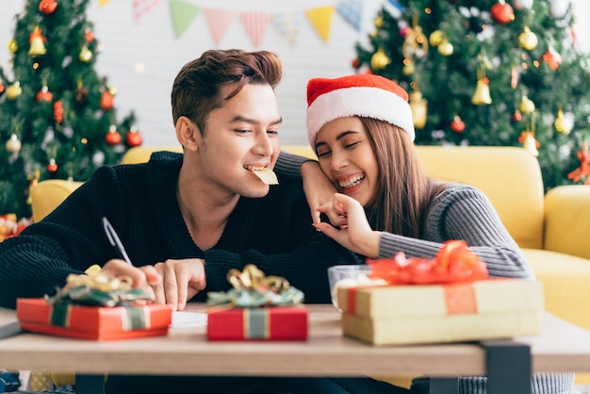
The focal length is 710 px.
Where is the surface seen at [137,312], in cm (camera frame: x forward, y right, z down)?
(90, -20, 15)

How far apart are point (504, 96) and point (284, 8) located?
1670mm

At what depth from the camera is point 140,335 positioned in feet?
2.96

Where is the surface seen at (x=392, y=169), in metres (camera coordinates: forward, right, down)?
(1.75, 0.24, -0.07)

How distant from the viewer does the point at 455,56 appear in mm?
3631

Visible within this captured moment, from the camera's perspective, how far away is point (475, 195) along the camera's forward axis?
1.47 meters

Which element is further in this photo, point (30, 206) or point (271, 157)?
point (30, 206)

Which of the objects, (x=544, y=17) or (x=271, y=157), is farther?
(x=544, y=17)

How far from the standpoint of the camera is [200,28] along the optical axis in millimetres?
4547

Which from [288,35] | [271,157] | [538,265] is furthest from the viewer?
[288,35]

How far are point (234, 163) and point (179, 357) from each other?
944mm

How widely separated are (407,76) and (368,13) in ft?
3.59

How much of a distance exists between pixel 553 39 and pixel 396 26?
814mm

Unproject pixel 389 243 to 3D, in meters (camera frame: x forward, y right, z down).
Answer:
(1.30, 0.17, 0.09)

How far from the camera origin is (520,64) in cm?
365

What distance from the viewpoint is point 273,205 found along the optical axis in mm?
1806

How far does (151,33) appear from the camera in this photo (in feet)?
14.9

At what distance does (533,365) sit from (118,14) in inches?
165

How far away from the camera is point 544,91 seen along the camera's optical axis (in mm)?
3658

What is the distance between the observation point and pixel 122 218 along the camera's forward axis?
5.67 feet

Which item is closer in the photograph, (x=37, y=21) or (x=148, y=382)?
(x=148, y=382)

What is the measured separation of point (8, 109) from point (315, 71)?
1.92 meters

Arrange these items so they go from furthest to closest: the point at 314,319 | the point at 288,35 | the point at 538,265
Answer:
the point at 288,35 → the point at 538,265 → the point at 314,319
